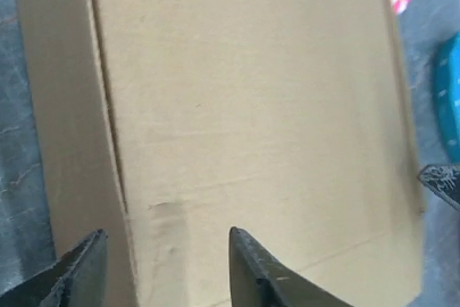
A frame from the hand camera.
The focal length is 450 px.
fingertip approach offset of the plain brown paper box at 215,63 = 3.6 inches
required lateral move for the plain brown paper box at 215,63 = right
